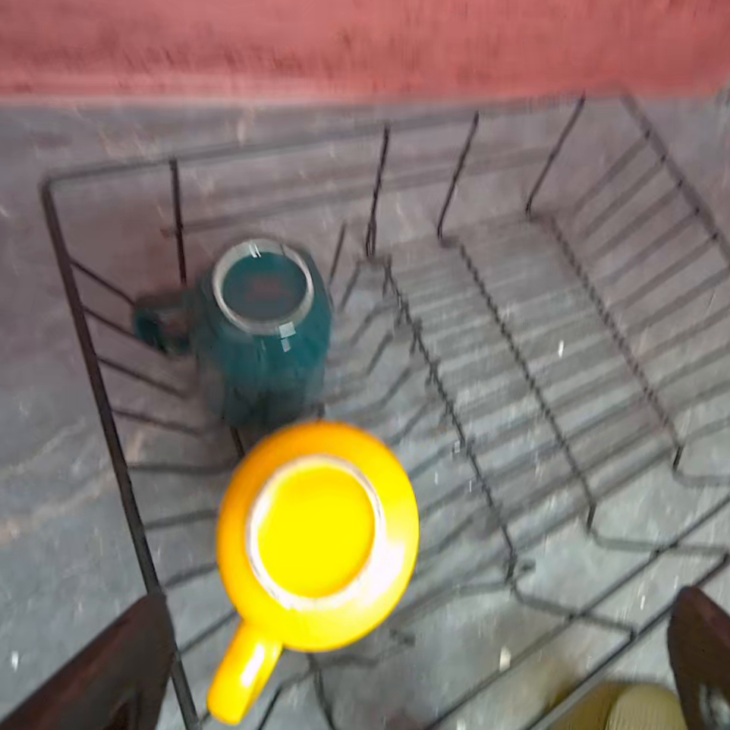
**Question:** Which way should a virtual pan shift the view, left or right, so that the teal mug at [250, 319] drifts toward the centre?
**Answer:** Left

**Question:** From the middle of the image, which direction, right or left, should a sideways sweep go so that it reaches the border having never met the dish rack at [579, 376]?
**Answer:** Left

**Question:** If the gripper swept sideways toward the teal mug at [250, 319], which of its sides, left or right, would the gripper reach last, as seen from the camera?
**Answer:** Left

